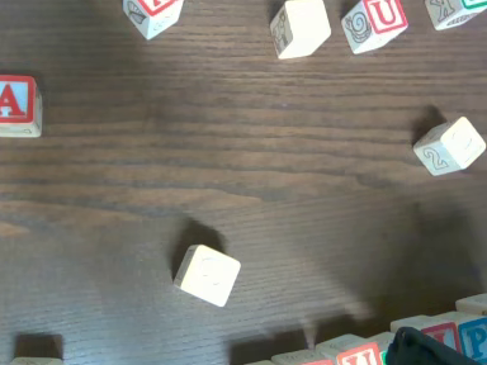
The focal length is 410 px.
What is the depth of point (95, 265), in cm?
27.4
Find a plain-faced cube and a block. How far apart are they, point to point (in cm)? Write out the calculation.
Plain-faced cube: at (299, 27), depth ≈ 28.9 cm
Block: at (376, 22), depth ≈ 30.1 cm
Gap across the image ≈ 6.0 cm
Depth gap = 30.1 - 28.9 = 1.2 cm
Distance = √(gap across the image² + depth gap²) = √(6.0² + 1.2²) = 6.1 cm
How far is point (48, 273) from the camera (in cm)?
26.9
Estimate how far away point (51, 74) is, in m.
0.284
